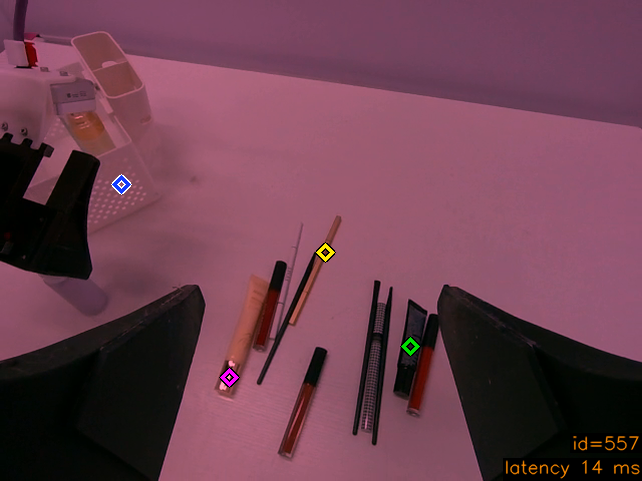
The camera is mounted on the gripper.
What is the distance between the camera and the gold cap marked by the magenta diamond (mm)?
380 mm.
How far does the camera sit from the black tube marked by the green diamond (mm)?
391 mm.
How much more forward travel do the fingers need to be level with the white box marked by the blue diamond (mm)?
273 mm.
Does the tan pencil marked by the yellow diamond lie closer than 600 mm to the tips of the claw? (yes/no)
Yes.
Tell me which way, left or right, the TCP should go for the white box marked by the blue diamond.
Left.
